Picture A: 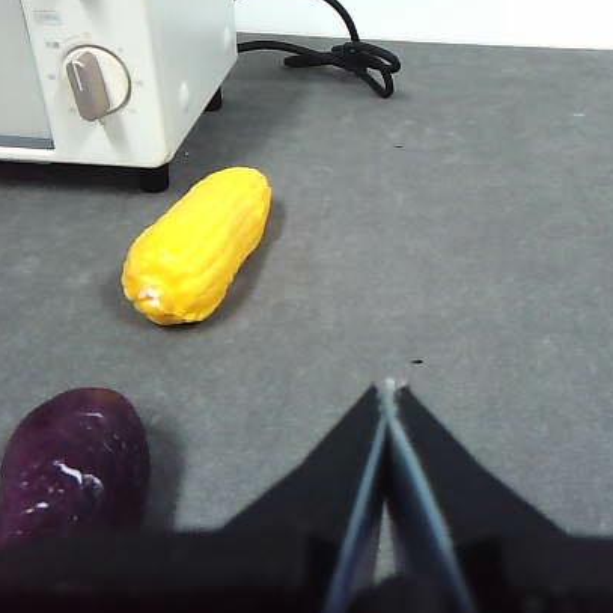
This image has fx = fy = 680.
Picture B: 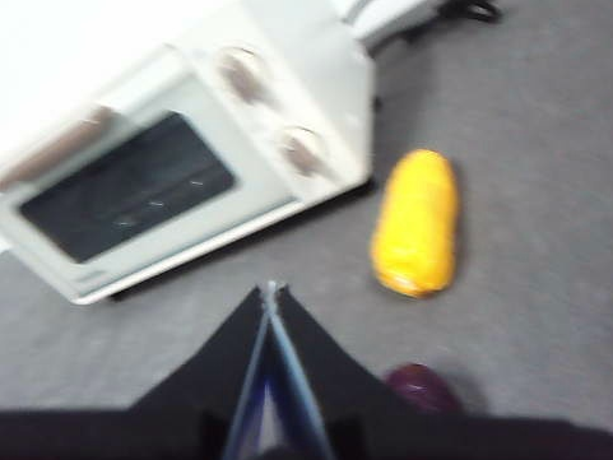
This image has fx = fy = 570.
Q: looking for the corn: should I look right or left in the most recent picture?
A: Right.
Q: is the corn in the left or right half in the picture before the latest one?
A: Left.
